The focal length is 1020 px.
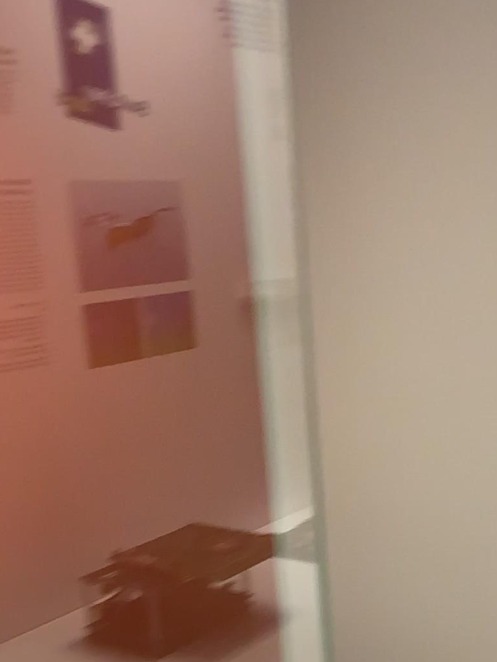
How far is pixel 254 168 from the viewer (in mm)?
1271

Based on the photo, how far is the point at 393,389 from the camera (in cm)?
162

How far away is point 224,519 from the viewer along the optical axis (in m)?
1.70

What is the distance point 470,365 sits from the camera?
5.02 ft

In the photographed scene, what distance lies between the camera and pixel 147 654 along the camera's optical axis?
4.25 ft

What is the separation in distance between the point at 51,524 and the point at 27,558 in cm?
6

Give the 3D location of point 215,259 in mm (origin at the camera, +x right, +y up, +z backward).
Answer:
(-52, 114, -1666)

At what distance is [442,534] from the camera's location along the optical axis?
1.60 meters

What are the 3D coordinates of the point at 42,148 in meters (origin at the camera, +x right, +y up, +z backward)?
(-0.27, 0.24, -1.38)

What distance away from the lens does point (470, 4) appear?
4.79 ft

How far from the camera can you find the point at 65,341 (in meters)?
1.44

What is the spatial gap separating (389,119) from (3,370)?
0.68 m

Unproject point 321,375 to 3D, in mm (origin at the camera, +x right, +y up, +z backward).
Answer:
(120, -73, -1670)

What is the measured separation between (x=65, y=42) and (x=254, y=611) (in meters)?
0.80

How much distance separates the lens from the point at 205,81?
167cm

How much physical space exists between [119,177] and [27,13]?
0.26 meters
